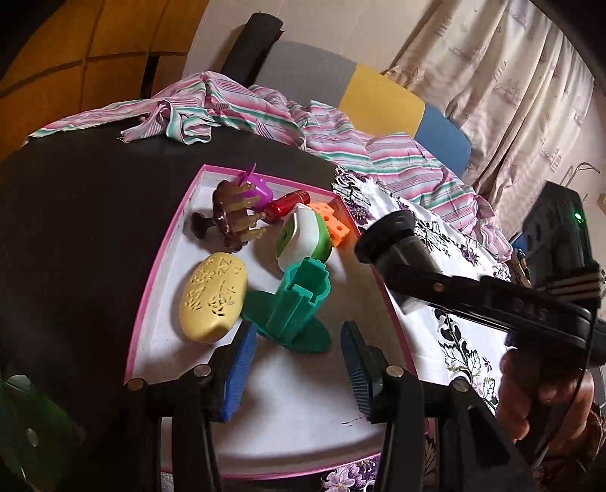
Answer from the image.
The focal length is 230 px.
The camera sees the teal holder at pixel column 299, row 299 at a depth of 5.1 inches.
Measured from the camera, point column 341, row 241 is 10.7 inches away.
From the camera's viewpoint, the closer of point column 225, row 286 and point column 432, row 181 is point column 225, row 286.
Between point column 333, row 190 and point column 449, row 290, the one lying at greater depth is point column 333, row 190.
The Euclidean distance from the teal holder at pixel column 299, row 299 to point column 333, row 190 measures 11.5 inches.
